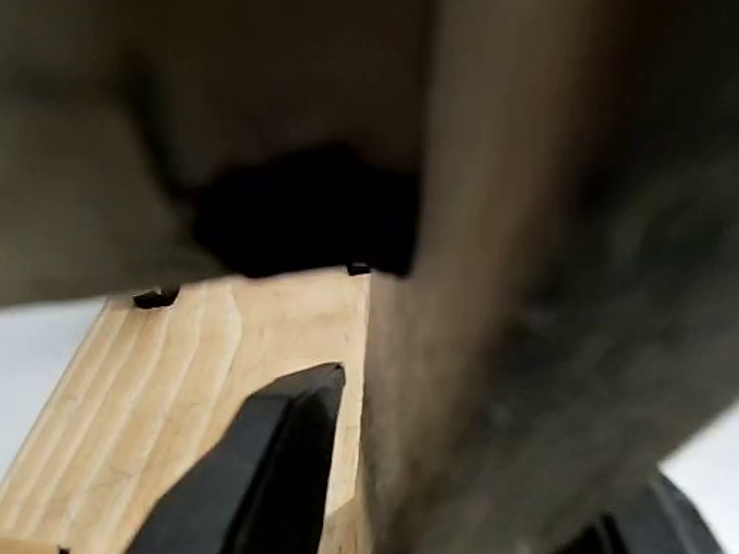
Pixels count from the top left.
is the point at x=114, y=366 more distant from the lens than the point at x=457, y=262
Answer: Yes
How far back from the lens is the point at x=167, y=430, in inches? Just the number.
Answer: 7.2
how far away is the point at x=316, y=539 from the camera in this shot
In inches, please. Just the number.
Answer: 2.9
How far is it from the point at x=19, y=429 over to the point at x=627, y=279, in inches? Just the number.
Answer: 10.0
